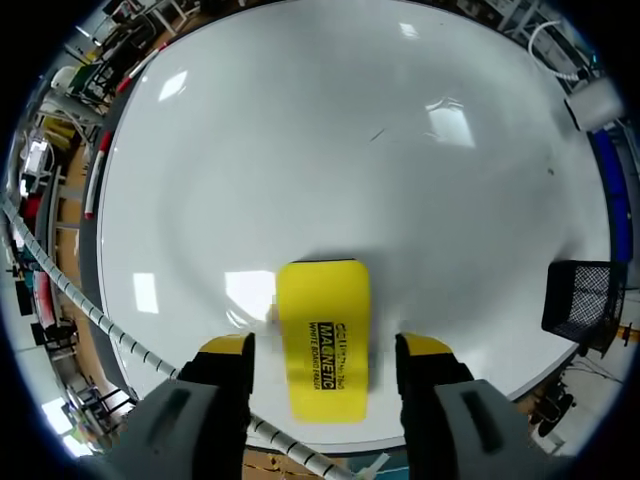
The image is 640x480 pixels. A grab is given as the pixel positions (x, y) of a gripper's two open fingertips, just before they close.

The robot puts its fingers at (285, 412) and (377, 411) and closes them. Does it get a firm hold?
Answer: No

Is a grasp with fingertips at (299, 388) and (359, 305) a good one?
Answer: No

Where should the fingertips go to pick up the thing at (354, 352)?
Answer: [[273, 342], [381, 339]]

